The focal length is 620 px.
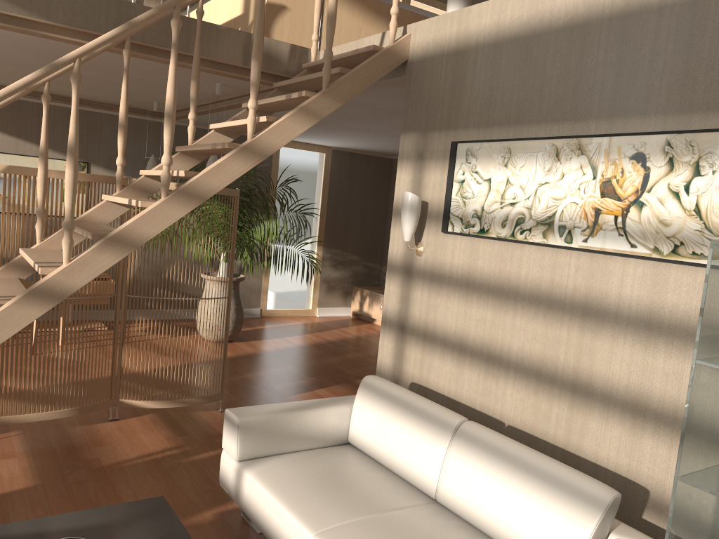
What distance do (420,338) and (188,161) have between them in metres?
1.86

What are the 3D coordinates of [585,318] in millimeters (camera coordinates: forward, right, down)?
(2638, 956, 210)

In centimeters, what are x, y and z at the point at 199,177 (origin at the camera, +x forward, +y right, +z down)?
(308, -79, -46)

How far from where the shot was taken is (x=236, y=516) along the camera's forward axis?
10.2 feet

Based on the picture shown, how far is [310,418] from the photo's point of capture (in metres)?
3.08

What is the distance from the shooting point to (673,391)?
2.32 meters

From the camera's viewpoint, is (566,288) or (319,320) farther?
(319,320)

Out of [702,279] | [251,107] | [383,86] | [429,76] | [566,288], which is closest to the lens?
[702,279]

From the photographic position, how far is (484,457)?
2.48m

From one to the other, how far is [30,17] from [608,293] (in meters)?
3.39

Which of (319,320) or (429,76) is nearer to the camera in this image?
(429,76)

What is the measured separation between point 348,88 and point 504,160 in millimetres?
1016

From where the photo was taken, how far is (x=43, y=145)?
3.51 m

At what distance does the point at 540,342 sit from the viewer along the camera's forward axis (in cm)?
283

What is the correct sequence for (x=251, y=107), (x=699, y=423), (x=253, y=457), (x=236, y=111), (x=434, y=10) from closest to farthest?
(x=699, y=423) → (x=253, y=457) → (x=251, y=107) → (x=236, y=111) → (x=434, y=10)

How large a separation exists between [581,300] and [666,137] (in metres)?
0.73

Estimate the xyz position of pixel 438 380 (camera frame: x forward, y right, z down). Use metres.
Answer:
(3.39, 0.43, 0.61)

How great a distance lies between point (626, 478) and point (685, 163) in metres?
1.24

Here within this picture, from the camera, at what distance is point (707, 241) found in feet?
7.27

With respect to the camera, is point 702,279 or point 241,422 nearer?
point 702,279

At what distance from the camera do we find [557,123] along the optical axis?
2.78 m

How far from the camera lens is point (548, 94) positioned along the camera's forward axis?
111 inches

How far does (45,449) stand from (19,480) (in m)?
0.41
